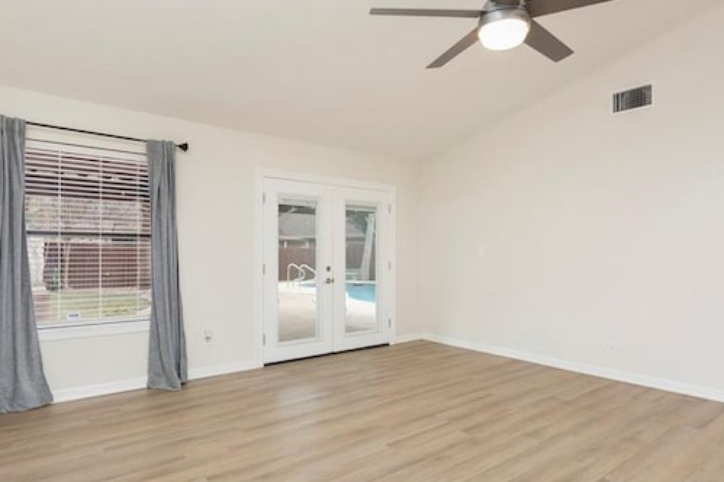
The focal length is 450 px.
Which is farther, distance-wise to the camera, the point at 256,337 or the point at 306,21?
the point at 256,337

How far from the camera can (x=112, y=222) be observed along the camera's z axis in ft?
13.8

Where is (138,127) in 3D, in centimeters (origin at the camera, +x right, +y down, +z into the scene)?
(-210, -106, 435)

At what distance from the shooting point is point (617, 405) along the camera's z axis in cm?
370

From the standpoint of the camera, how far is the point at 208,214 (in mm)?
4692

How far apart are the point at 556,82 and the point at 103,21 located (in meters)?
4.19

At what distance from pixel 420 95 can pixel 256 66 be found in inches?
68.2

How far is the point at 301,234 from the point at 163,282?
5.56 feet

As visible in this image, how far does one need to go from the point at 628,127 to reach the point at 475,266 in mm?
2344

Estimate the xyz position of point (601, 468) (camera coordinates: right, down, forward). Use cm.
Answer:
(141, 134, 261)

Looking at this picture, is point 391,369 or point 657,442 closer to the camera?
point 657,442

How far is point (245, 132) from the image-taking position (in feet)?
16.3

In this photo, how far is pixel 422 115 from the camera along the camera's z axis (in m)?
5.23

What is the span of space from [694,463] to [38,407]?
4.73 meters

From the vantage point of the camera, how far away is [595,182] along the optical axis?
4737mm

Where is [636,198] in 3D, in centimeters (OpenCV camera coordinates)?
(268, -41, 442)

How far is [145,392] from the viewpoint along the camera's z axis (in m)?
4.10

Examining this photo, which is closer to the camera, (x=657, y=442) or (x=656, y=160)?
(x=657, y=442)

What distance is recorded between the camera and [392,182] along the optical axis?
20.7ft

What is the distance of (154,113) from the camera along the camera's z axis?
4.42 metres

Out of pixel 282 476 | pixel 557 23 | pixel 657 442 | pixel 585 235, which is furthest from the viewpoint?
pixel 585 235

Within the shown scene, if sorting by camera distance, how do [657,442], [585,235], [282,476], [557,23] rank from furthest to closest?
1. [585,235]
2. [557,23]
3. [657,442]
4. [282,476]

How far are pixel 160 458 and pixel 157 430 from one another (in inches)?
19.5
